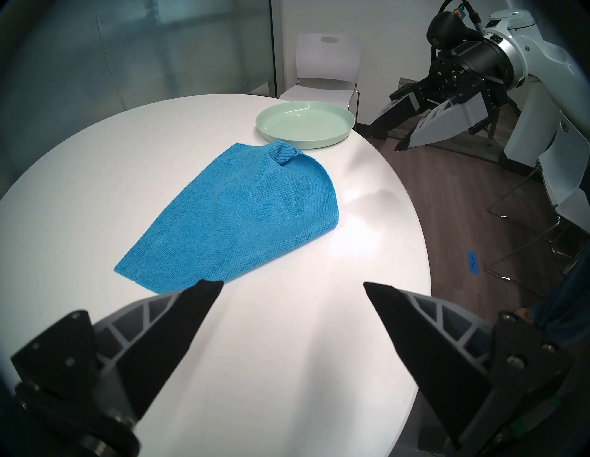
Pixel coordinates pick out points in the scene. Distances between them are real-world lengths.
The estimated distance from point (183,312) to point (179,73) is 122.4 cm.
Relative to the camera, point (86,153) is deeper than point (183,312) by 33.0 cm.
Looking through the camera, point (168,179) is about 32.6 cm away.
